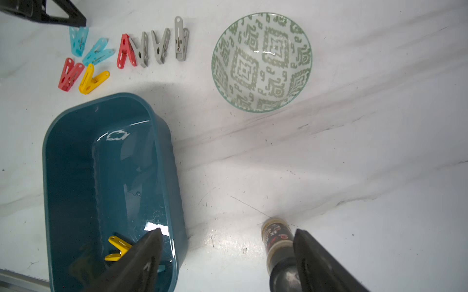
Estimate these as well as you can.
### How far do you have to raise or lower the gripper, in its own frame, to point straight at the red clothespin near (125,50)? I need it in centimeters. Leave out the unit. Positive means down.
-10.0

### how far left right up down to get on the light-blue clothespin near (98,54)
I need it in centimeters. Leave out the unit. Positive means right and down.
[-23.4, -9.5]

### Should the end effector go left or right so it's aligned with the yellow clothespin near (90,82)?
left

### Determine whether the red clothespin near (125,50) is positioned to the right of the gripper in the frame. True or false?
False

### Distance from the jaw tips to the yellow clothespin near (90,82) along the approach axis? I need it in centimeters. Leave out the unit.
23.5

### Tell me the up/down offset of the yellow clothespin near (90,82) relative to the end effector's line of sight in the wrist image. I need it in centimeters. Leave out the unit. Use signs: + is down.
-5.3

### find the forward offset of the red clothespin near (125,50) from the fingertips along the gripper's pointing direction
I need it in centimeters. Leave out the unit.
25.9

